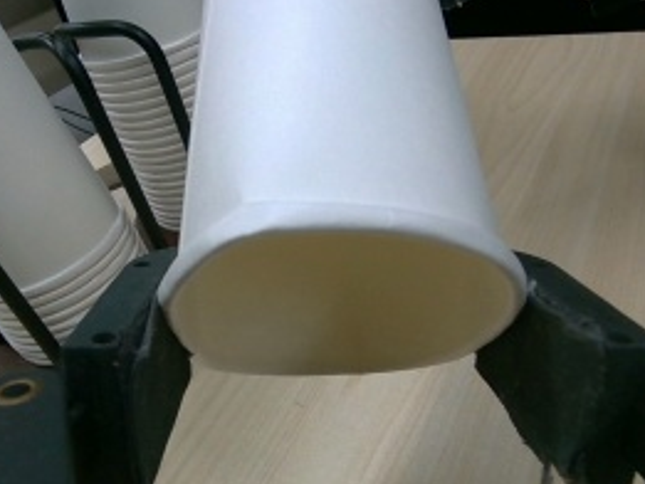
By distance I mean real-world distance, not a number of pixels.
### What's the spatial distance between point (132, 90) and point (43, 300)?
about 102 mm

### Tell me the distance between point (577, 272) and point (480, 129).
about 140 mm

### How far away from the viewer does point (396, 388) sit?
about 205 mm

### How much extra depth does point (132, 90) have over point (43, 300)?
about 34 mm

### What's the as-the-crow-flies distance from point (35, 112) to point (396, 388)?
about 171 mm

